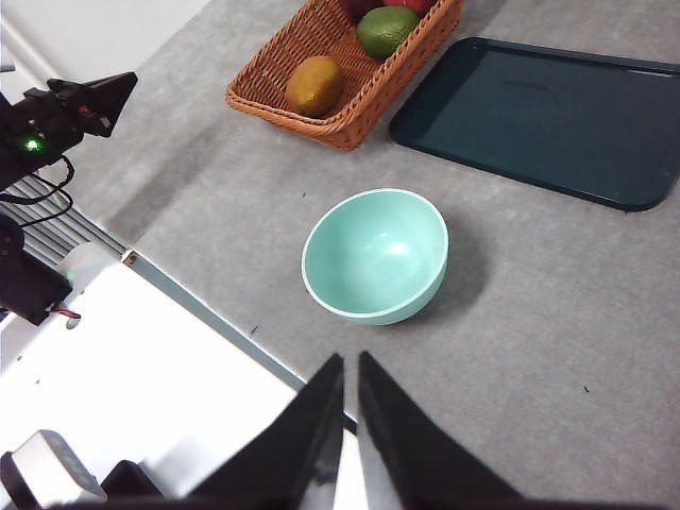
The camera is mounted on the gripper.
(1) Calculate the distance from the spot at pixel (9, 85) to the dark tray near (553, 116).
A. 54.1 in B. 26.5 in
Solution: A
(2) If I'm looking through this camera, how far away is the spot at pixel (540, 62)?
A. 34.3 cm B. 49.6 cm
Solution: B
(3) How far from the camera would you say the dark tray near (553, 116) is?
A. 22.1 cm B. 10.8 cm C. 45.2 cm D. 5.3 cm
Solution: C
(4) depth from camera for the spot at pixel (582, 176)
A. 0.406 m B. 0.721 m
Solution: A
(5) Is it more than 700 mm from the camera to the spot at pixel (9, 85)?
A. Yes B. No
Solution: A
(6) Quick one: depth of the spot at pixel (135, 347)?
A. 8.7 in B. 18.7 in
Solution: B
